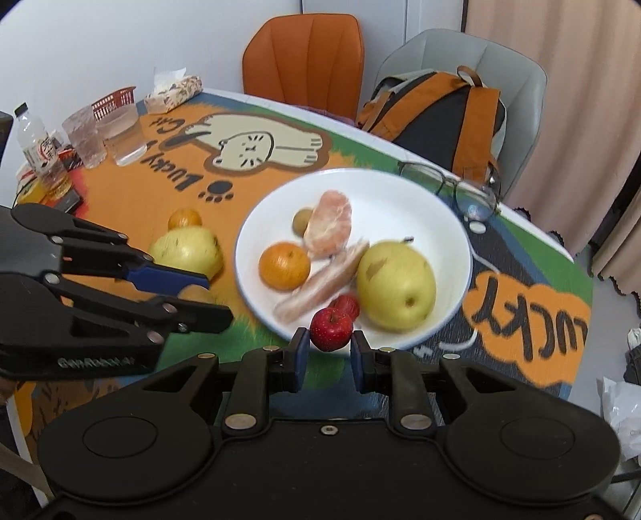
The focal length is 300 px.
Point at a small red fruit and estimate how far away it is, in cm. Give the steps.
Pixel: (330, 327)
Opposite edges: (323, 351), (337, 309)
Span in pixels = √((337 - 323)² + (351 - 309)²) = 44 px
Actual span ≈ 2.2 cm
Depth = focal length × actual span / span in pixels = 300 × 2.2 / 44 = 15.0 cm
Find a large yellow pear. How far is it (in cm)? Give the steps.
Pixel: (395, 277)
Opposite edges: (396, 241), (396, 331)
Span in pixels = 331 - 241 = 90 px
Actual span ≈ 6.4 cm
Depth = focal length × actual span / span in pixels = 300 × 6.4 / 90 = 21.3 cm
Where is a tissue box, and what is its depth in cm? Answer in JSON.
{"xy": [163, 102], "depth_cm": 56.0}
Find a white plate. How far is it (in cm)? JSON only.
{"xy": [390, 208], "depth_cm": 30.3}
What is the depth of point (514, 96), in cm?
48.8
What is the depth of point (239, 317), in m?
0.254
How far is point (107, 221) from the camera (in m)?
0.347
